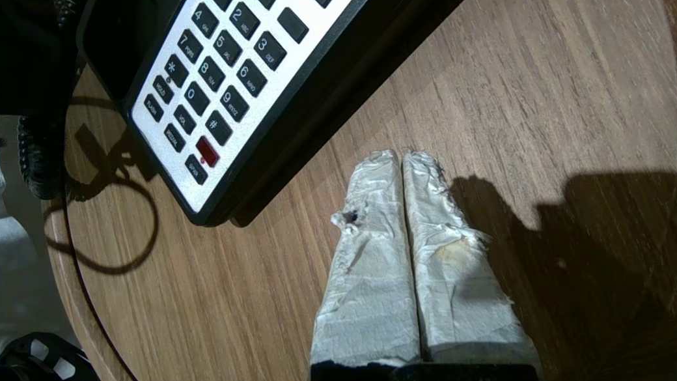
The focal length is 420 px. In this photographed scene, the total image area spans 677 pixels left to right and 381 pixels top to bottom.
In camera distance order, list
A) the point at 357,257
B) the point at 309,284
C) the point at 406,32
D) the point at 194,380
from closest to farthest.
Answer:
1. the point at 357,257
2. the point at 406,32
3. the point at 309,284
4. the point at 194,380

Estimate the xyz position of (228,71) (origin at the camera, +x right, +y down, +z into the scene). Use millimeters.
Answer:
(-50, -54, 192)

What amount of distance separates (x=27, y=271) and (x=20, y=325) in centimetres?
9.0

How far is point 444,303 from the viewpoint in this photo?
0.250ft

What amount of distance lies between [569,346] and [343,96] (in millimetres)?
145

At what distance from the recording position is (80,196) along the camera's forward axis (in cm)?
30.8

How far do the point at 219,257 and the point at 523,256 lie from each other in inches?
6.55

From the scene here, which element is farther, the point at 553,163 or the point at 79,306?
the point at 79,306

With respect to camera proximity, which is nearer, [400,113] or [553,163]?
[553,163]

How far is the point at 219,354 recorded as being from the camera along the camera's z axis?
0.251 metres

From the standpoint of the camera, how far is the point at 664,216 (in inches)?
5.90

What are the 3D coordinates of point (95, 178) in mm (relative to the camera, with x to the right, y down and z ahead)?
(-169, -9, 300)

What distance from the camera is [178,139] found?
21.4 centimetres

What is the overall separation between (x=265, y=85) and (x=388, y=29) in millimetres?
57

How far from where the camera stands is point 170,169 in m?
0.222

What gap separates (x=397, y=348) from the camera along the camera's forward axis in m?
0.070

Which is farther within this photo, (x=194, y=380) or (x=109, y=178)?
(x=109, y=178)

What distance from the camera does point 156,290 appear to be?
273 mm

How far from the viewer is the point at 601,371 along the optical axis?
6.24 inches

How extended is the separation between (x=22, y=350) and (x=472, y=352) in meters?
0.633

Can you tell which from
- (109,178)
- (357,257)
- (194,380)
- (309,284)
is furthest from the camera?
(109,178)

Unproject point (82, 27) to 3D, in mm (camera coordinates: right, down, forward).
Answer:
(-148, -95, 249)

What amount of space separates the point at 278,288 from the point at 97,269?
152mm
